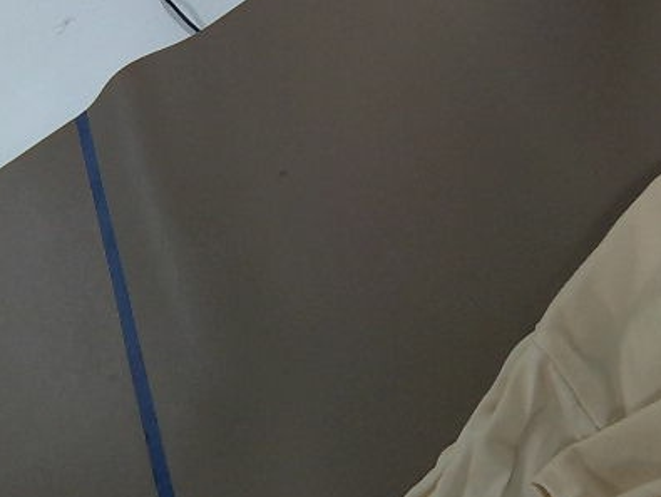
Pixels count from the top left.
straight-line distance the surface at (x=228, y=417) to the surface at (x=631, y=236) = 21.7 centimeters
estimated 3D distance, the surface at (x=99, y=415) to the surface at (x=410, y=220) = 21.1 centimeters
camera depth of the surface at (x=631, y=236) = 31.8 centimeters
